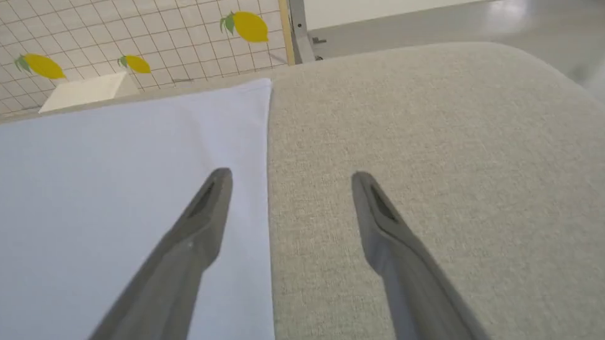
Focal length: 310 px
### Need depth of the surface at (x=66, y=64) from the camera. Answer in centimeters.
about 78.6 cm

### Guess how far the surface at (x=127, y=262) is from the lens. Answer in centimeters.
about 20.6 cm

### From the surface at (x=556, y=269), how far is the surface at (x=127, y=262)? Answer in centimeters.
about 27.5 cm

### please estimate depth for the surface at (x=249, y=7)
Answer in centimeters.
about 73.9 cm

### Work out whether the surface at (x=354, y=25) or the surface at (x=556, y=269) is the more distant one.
the surface at (x=354, y=25)

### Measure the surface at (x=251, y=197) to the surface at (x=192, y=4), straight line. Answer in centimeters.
about 68.7 cm

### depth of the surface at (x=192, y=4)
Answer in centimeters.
about 71.3 cm

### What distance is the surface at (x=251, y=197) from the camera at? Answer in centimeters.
about 23.4 cm

